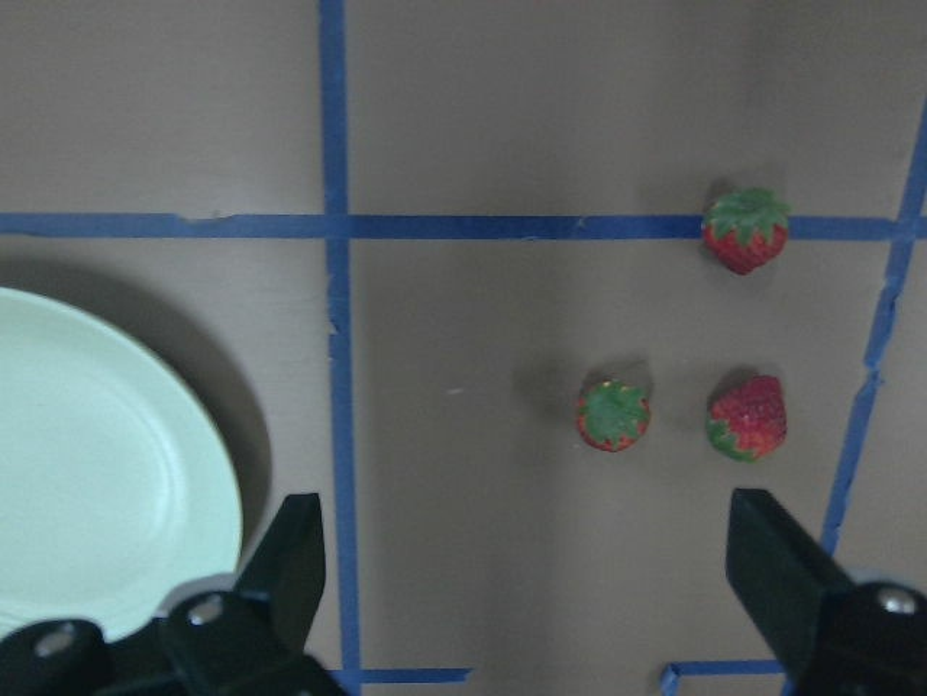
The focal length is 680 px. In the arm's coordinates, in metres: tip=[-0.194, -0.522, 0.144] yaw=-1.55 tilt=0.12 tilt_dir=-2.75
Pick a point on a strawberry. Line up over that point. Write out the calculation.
Strawberry: pixel (745, 228)
Spot straight below the gripper: (493, 333)
Offset right in the picture ≈ 0.093 m
Offset up in the picture ≈ 0.046 m
Picture right, in the arm's axes = (cos(yaw), sin(yaw)) = (cos(-1.55), sin(-1.55)) = (0.021, -1.000)
Picture up, in the arm's axes = (-sin(yaw), cos(yaw)) = (1.000, 0.021)
Move = offset right × picture right + offset up × picture up = 0.093 × (0.021, -1.000) + 0.046 × (1.000, 0.021) = (0.048, -0.092) m
Target = tip + move = (-0.194, -0.522) + (0.048, -0.092) = (-0.146, -0.614) m
Length of the move = √(0.048² + (-0.092)²) = 0.104 m
Lined up before moving (within 0.02 m)? 0.104 ≥ 0.02, so no
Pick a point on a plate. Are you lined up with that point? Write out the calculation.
Plate: pixel (120, 503)
Spot straight below the gripper: (493, 333)
Offset right in the picture ≈ -0.171 m
Offset up in the picture ≈ -0.073 m
Picture right, in the arm's axes = (cos(yaw), sin(yaw)) = (cos(-1.55), sin(-1.55)) = (0.021, -1.000)
Picture up, in the arm's axes = (-sin(yaw), cos(yaw)) = (1.000, 0.021)
Move = offset right × picture right + offset up × picture up = -0.171 × (0.021, -1.000) + (-0.073) × (1.000, 0.021) = (-0.077, 0.169) m
Target = tip + move = (-0.194, -0.522) + (-0.077, 0.169) = (-0.271, -0.353) m
Length of the move = √((-0.077)² + 0.169²) = 0.186 m
Lined up (within 0.02 m)? 0.186 ≥ 0.02, so no
